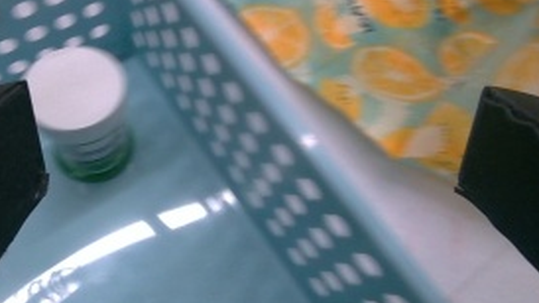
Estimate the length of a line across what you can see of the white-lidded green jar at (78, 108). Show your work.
Actual span ~ 6.1 cm
Endpoints: (74, 47), (83, 177)
Apparent span = sqrt((83 - 74)**2 + (177 - 47)**2) = 130 px
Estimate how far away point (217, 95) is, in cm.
17.2
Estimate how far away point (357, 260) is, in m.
0.14
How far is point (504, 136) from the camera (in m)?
0.08
